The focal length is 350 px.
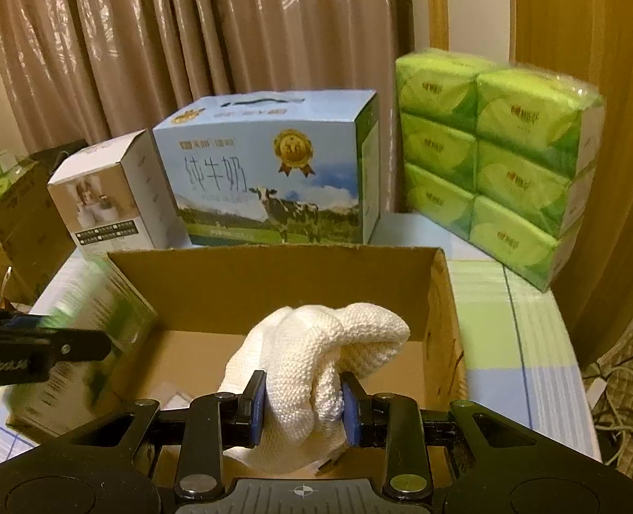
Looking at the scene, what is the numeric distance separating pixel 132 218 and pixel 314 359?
0.434m

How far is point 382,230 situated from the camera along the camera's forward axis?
52.4cm

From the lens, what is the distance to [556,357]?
0.325m

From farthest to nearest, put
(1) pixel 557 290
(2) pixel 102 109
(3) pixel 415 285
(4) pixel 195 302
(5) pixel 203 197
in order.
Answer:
(2) pixel 102 109
(1) pixel 557 290
(5) pixel 203 197
(4) pixel 195 302
(3) pixel 415 285

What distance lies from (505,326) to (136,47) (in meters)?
1.470

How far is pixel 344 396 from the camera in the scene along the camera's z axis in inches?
4.48

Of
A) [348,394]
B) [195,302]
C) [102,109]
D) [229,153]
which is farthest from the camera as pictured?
[102,109]

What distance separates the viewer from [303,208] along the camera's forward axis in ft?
1.413

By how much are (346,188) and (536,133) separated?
0.220 metres

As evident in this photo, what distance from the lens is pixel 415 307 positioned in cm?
32.8

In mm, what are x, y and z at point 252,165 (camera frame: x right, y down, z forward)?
(-75, -109, 414)

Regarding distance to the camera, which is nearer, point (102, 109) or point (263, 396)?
point (263, 396)

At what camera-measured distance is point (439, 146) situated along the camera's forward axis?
1.457ft

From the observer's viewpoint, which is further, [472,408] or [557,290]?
[557,290]

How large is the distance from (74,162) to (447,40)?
2.458 ft

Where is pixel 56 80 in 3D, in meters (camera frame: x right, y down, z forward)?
(-1.142, -0.838, 1.159)

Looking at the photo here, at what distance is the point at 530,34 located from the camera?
344mm

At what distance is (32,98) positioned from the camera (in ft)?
4.029

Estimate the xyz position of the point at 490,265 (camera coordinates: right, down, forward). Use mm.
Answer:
(235, 7, 446)

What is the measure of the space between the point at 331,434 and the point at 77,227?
0.501 m

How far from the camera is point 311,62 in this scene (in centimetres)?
110.9

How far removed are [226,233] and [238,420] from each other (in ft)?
1.425
